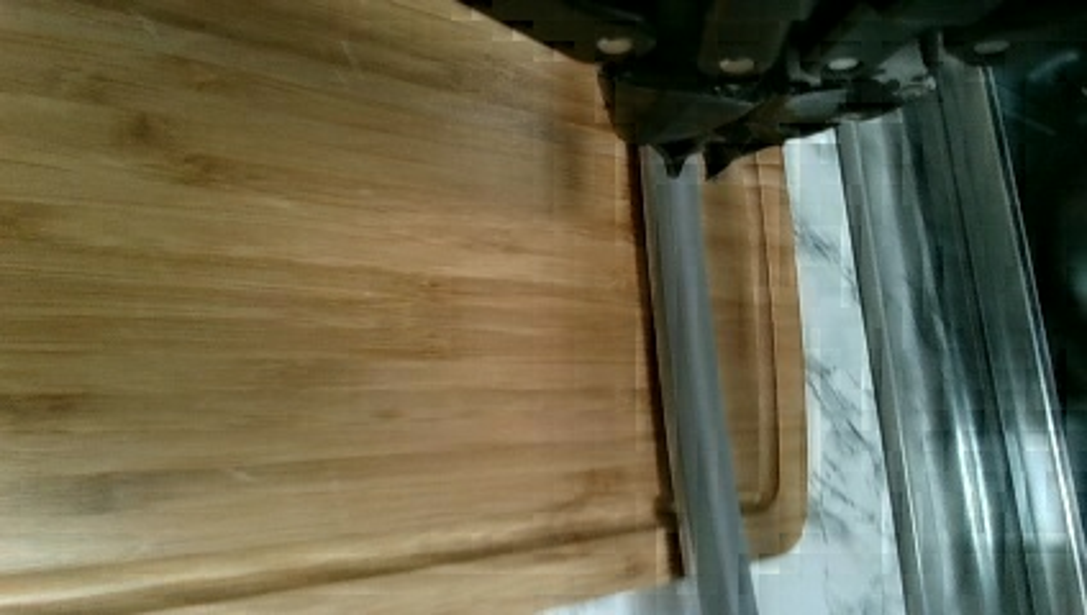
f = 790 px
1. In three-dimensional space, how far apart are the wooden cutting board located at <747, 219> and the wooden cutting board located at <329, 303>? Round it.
0.16 meters.
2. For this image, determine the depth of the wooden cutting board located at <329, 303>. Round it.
0.18 meters.
